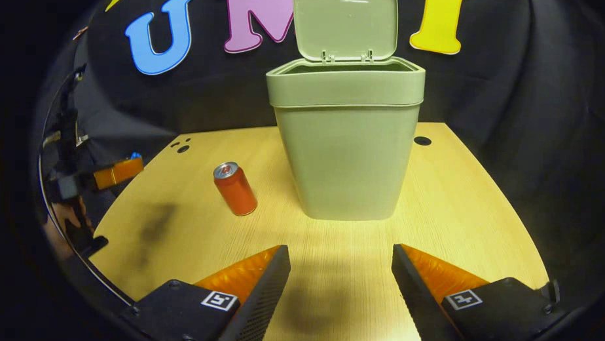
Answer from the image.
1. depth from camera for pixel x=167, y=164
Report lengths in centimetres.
65.5 centimetres
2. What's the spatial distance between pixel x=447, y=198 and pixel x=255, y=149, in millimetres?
540 millimetres
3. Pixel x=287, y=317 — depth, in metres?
0.241 metres
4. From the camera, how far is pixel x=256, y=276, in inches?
4.4 inches
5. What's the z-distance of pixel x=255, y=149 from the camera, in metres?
0.632 metres
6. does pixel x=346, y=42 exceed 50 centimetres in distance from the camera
No
